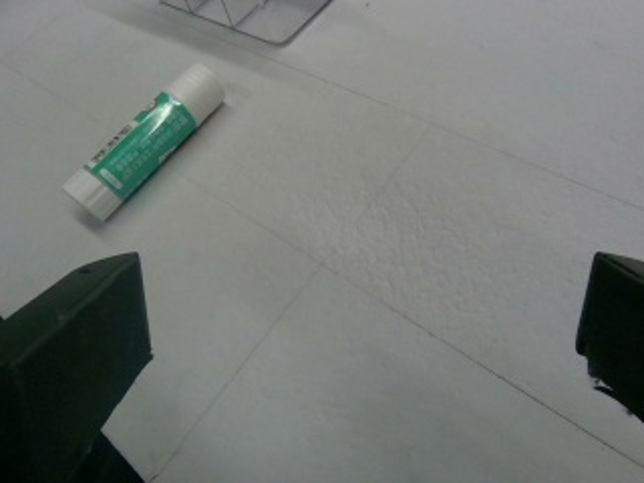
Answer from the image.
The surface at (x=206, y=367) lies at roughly 18 cm from the camera.
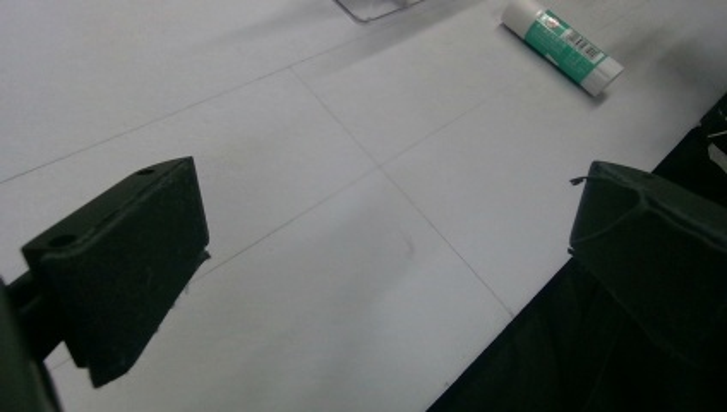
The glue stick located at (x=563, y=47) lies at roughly 27 cm from the camera.
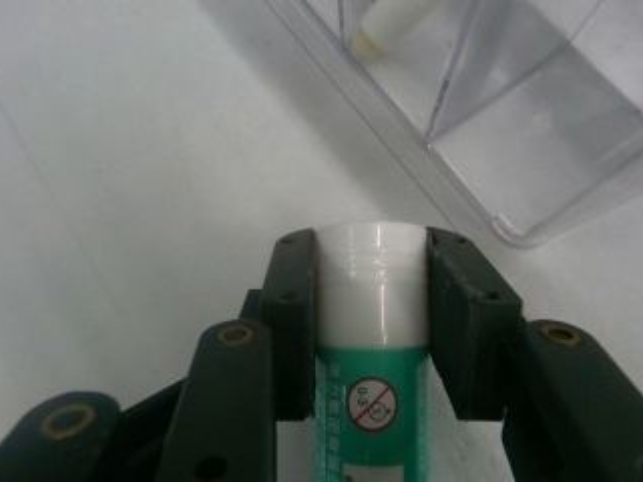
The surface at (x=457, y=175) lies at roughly 13 cm from the camera.
